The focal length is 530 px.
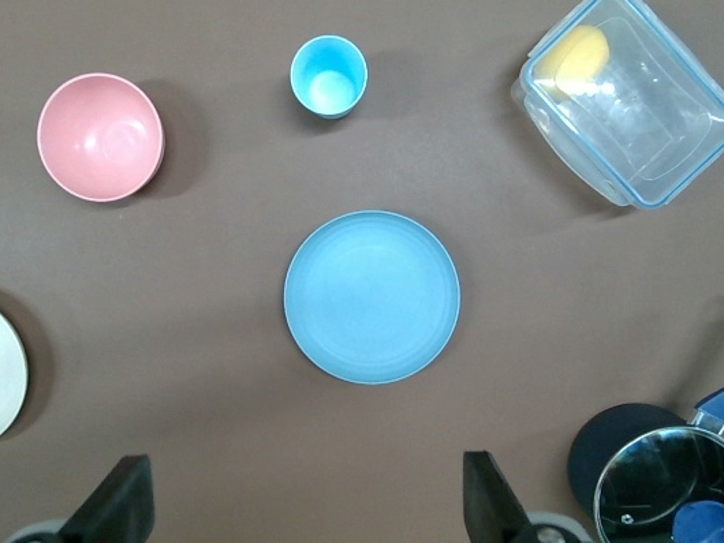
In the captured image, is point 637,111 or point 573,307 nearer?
point 637,111

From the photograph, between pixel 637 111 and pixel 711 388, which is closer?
pixel 637 111

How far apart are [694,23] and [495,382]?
457 mm

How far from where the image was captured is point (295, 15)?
58.0 cm

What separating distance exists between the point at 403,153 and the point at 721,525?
0.51m

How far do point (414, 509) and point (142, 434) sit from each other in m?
0.34

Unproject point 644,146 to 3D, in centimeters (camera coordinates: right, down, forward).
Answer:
(28.7, -12.7, 54.3)

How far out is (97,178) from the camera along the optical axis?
57.5 cm

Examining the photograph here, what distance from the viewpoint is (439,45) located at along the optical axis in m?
0.59

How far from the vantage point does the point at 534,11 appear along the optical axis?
1.913 feet

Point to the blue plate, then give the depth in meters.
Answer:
[370,295], 0.615 meters

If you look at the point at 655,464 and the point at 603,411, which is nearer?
the point at 655,464

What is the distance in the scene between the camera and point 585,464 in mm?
596

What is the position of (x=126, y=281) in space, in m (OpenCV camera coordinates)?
(-0.276, 0.012, 0.608)

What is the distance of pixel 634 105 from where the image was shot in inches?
21.23

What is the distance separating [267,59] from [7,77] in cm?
29.8

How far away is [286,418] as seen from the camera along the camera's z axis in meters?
0.63

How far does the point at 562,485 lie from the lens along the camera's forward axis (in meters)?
0.64
